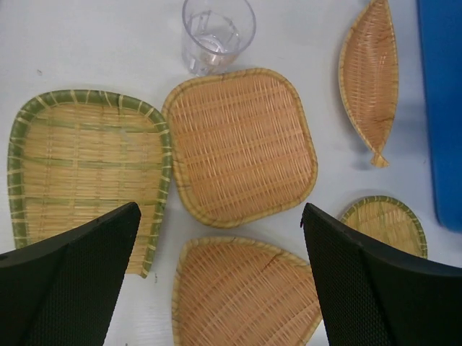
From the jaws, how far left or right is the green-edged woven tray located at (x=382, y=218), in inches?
right by 9 inches

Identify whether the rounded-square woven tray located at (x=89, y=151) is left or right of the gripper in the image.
left

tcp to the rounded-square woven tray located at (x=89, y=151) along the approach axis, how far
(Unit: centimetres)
about 15 centimetres

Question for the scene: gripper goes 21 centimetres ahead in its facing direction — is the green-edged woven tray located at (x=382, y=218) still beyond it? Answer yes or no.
no

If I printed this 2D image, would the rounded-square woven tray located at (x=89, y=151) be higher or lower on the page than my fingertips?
higher

